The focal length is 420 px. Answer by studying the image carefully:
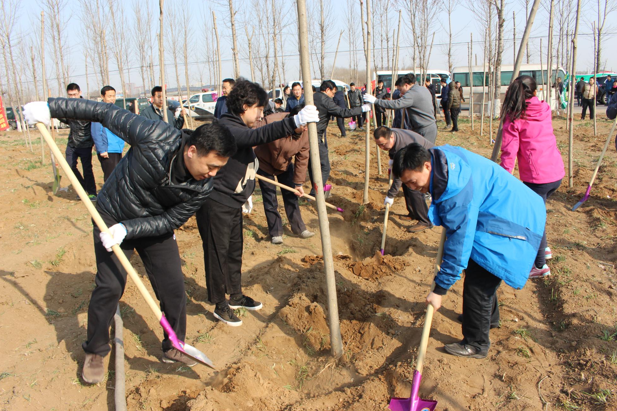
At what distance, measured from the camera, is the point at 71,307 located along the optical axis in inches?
153

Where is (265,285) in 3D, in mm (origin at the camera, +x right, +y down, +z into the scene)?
(-424, 800, 4215)

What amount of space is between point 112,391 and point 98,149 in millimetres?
4494

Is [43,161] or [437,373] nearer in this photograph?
[437,373]

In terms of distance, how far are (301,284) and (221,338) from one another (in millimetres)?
973

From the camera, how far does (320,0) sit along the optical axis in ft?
55.7

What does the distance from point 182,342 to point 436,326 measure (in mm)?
1913

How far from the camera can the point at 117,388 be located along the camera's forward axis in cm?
267

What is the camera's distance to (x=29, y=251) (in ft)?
16.6

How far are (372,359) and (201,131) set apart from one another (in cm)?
200

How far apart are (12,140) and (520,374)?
747 inches

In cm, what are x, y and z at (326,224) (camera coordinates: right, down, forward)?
(12, 12, 284)

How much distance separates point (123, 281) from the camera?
2.73m

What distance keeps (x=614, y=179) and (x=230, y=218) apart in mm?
7068

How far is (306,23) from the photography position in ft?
8.29

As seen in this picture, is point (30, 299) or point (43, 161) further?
point (43, 161)

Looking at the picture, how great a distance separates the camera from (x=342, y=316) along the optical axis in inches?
145

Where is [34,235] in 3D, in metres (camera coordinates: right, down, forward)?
(-3.61, 0.39, 5.59)

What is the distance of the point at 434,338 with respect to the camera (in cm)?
320

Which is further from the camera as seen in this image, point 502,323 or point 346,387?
point 502,323

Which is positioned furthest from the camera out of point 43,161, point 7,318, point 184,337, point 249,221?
point 43,161

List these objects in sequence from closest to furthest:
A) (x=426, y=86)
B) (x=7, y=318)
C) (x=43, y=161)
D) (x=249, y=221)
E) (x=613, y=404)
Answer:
(x=613, y=404) < (x=7, y=318) < (x=249, y=221) < (x=43, y=161) < (x=426, y=86)

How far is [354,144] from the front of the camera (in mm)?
12492
